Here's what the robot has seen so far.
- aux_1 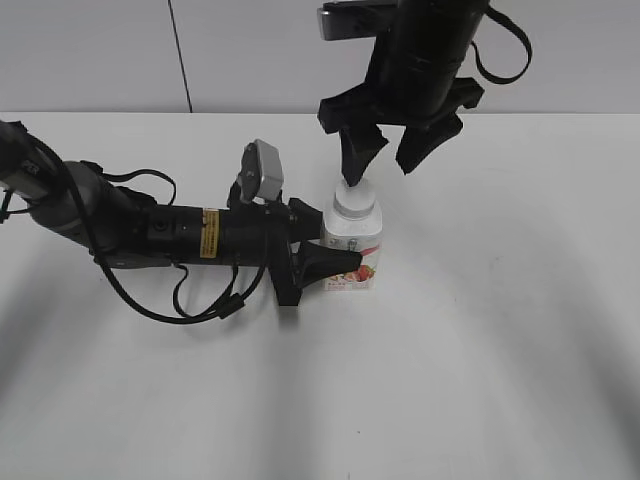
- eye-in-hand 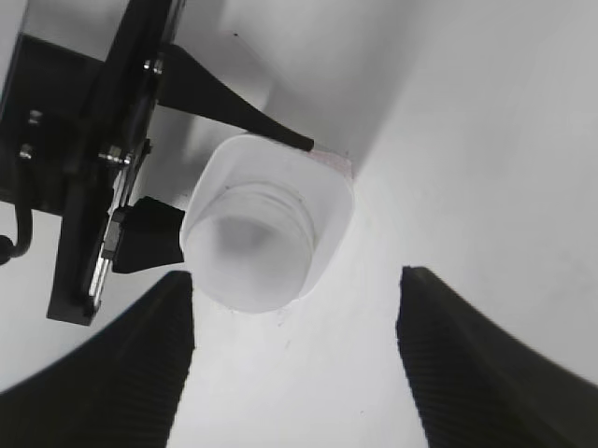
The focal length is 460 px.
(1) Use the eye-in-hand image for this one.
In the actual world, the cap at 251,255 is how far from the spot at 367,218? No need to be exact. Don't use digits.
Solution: fourteen centimetres
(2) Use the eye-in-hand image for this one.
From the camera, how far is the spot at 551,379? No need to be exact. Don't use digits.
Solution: seven centimetres
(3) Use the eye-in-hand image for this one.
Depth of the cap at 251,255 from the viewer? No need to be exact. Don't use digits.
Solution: thirteen centimetres
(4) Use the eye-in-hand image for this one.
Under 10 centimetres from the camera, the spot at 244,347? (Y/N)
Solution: N
